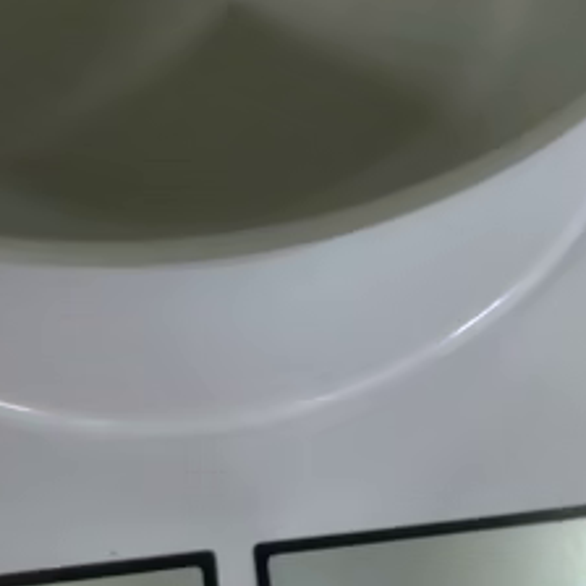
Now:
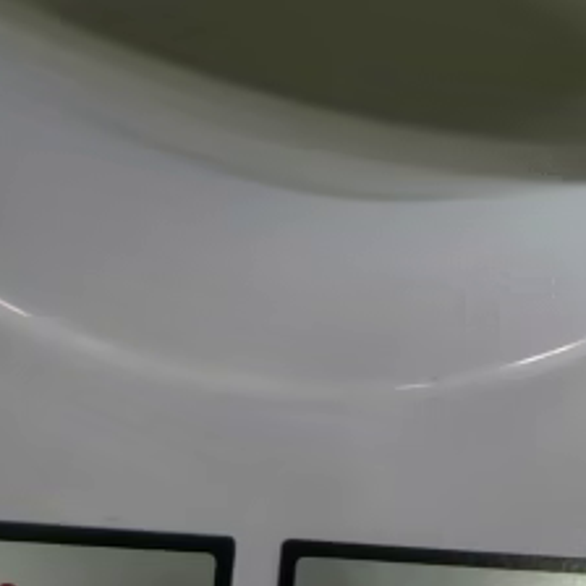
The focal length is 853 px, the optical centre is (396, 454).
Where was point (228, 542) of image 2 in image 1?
[209, 554]
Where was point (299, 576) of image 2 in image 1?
[273, 572]
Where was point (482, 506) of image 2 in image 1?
[414, 485]
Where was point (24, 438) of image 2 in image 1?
[31, 501]
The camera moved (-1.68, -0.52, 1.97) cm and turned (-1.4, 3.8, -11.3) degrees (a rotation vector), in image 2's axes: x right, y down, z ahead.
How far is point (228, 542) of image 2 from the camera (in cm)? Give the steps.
Same point in image 1: (209, 554)
Lens distortion: small
Without the rotation = (209, 554) rotated by (1.4, -3.8, 11.3) degrees = (135, 490)
Shift in x = 135 − 228 = -93 px
Pixels from centre = 135 − 396 = -261 px
Depth = (focal length × move right − pixels from centre × move ahead) / shift = (853 × (-1.68) − (-261) × 1.97) / (-93) = (-1433.04 − (-514.17)) / (-93) = -918.87 / (-93) = 9.9 cm
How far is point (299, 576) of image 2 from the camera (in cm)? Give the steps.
Same point in image 1: (273, 572)
Lens distortion: small
Without the rotation = (273, 572) rotated by (1.4, -3.8, 11.3) degrees = (196, 520)
Shift in x = 196 − 299 = -103 px
Pixels from centre = 196 − 396 = -200 px
Depth = (focal length × move right − pixels from centre × move ahead) / shift = (853 × (-1.68) − (-200) × 1.97) / (-103) = (-1433.04 − (-394)) / (-103) = -1039.04 / (-103) = 10.1 cm
